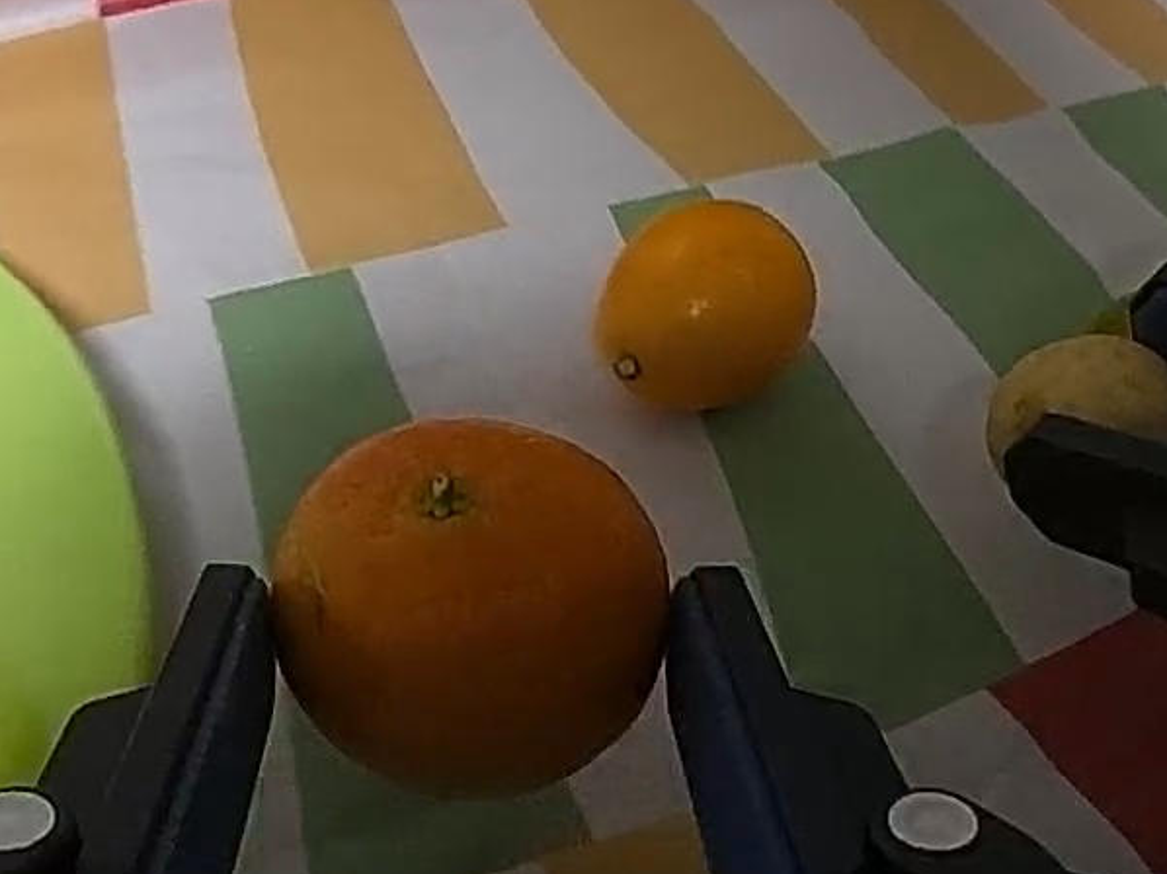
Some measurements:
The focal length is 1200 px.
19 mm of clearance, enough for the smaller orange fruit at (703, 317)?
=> Nope.
